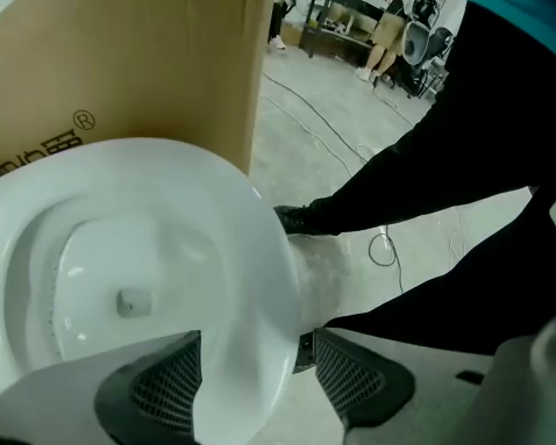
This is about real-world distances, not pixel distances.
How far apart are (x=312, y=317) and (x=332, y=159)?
2.352 feet

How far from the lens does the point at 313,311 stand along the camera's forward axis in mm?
523

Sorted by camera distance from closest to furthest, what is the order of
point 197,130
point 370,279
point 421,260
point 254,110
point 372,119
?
point 197,130
point 254,110
point 370,279
point 421,260
point 372,119

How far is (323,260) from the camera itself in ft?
1.999

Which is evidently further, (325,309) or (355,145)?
(355,145)

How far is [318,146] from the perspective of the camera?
2.850ft

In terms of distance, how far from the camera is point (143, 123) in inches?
6.97

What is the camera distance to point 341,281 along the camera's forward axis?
1.935ft

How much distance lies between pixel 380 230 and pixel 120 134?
2.875 ft

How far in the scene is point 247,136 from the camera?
0.275 meters

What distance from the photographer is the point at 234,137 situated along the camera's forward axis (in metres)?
0.257

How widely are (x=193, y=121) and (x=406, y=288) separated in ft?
2.937

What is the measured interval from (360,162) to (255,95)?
824mm

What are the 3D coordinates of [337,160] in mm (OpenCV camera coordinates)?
(297, -309, 855)

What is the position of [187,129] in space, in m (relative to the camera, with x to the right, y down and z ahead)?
(-0.119, -0.131, 0.212)

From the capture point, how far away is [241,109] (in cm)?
22.0

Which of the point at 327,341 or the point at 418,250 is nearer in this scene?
the point at 327,341
